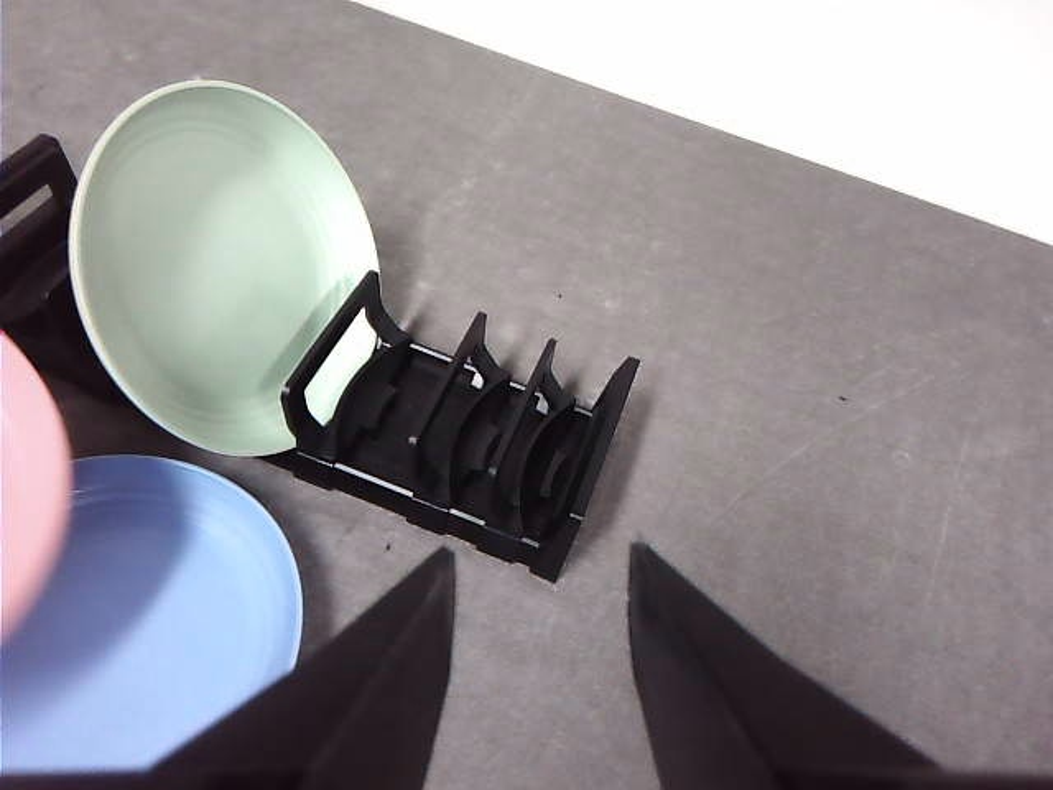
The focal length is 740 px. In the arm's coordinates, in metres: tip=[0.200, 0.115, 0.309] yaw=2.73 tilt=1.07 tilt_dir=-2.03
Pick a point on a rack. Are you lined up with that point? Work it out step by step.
Rack: at (471, 436)
Going straight down, the gripper lands: below the picture
Error right in the picture ≈ -0.020 m
Error up in the picture ≈ 0.223 m
Picture right, in the arm's axes = (cos(yaw), sin(yaw)) = (cos(2.73), sin(2.73)) = (-0.916, 0.400)
Picture up, in the arm's axes = (-sin(yaw), cos(yaw)) = (-0.400, -0.916)
Move = error right · picture right + error up · picture up = -0.020 · (-0.916, 0.400) + 0.223 · (-0.400, -0.916) = (-0.071, -0.212) m
Target = tip + move = (0.200, 0.115) + (-0.071, -0.212) = (0.129, -0.097) m
Length of the move = √((-0.071)² + (-0.212)²) = 0.224 m
Lined up (within 0.02 m)? 0.224 ≥ 0.02, so no
